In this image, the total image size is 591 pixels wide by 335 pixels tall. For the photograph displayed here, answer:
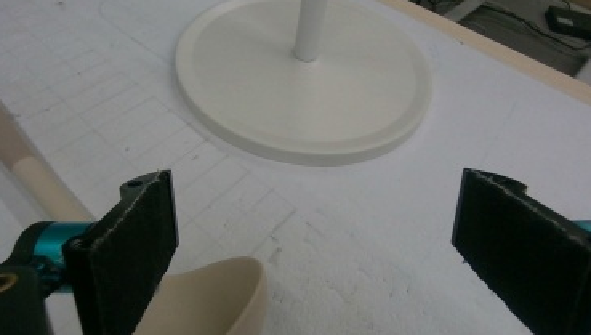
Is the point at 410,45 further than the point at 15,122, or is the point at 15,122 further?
the point at 410,45

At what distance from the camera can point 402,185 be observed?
23.0 cm

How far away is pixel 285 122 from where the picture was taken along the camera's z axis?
236 mm

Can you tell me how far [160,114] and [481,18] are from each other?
187.9 centimetres

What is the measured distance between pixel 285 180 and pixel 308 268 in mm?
59

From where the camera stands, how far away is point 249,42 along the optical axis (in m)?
0.286

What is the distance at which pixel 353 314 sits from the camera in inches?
6.86

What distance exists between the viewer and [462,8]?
163.5 cm

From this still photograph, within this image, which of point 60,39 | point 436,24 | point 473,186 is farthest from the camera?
point 436,24

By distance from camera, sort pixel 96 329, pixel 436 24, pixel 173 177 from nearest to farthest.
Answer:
pixel 96 329 < pixel 173 177 < pixel 436 24

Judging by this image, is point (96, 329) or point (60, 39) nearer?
point (96, 329)

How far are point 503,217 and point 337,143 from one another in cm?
15.0

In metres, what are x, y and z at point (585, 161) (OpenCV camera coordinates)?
(0.214, -0.005, 0.267)

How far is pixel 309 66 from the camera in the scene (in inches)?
10.86

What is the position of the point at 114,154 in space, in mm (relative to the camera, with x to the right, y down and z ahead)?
(-116, -8, 215)

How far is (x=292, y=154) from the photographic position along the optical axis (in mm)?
223

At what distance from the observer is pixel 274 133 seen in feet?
0.749

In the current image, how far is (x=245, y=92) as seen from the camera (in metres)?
0.249

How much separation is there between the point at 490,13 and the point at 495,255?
2.035m

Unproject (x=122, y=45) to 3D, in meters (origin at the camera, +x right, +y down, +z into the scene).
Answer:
(-0.144, -0.101, 0.282)

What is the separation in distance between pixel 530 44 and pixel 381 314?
1.865 m

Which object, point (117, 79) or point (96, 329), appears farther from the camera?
point (117, 79)

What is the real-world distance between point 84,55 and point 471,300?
1.046 ft
